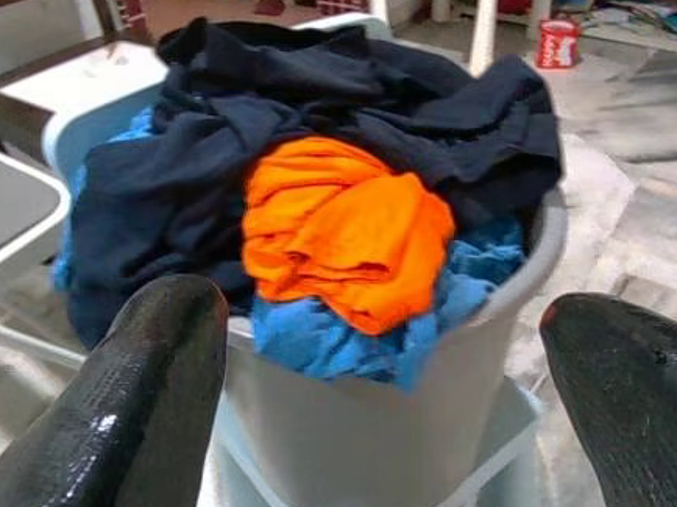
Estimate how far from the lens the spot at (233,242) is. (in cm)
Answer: The camera is 42.2 centimetres from the spot at (233,242).
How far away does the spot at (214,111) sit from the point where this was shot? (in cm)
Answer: Maybe 47.6 centimetres.
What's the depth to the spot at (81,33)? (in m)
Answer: 1.409 metres, roughly.
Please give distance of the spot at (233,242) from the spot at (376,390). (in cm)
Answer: They're about 13.6 centimetres apart.
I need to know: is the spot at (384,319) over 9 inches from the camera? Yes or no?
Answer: yes
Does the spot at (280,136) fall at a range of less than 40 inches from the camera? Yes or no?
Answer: yes
